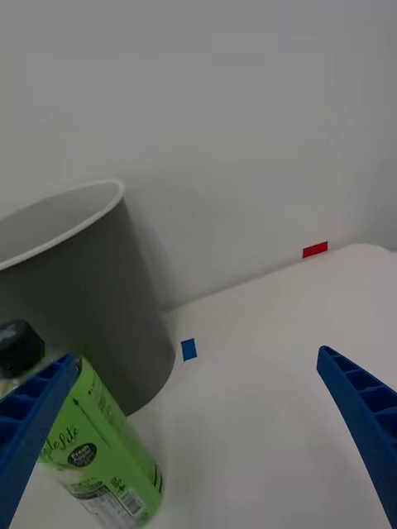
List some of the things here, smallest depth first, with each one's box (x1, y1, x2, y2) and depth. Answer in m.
1. green bottle: [0, 322, 163, 529]; 0.217 m
2. gray trash bin: [0, 180, 175, 414]; 0.269 m
3. blue tape piece: [181, 338, 197, 361]; 0.439 m
4. red tape piece: [303, 241, 328, 259]; 0.537 m

